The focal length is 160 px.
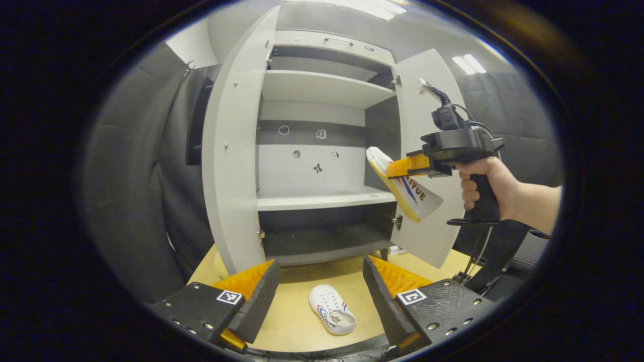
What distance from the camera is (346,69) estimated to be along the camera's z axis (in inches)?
21.55

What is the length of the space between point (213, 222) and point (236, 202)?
0.260 feet

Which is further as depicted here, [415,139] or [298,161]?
[298,161]

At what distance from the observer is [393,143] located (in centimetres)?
54.8

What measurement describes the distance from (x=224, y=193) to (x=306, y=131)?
517 millimetres

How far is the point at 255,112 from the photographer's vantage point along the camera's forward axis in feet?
1.159

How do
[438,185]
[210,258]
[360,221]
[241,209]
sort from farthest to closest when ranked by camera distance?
[360,221] → [210,258] → [438,185] → [241,209]

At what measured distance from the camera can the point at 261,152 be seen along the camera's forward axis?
1.938ft

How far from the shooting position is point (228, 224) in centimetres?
17.9

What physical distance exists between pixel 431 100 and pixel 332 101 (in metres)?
0.407

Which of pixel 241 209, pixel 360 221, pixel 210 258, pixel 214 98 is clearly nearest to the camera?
pixel 214 98

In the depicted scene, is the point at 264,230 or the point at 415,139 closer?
the point at 415,139

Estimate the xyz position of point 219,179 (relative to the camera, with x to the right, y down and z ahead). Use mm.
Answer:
(-118, -4, 159)

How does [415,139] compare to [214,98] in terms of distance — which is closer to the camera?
[214,98]

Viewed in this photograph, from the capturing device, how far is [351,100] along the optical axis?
1.939ft

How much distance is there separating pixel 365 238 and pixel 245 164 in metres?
0.526

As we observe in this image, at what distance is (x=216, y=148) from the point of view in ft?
0.475

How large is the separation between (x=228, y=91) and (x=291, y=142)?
47.6 cm

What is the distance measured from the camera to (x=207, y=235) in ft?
2.105

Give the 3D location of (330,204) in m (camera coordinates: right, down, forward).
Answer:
(0.025, 0.068, 0.439)

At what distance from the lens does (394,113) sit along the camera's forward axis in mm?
515

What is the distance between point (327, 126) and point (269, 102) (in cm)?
27.5

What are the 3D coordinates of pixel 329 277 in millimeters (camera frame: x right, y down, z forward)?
(29, 390, 486)
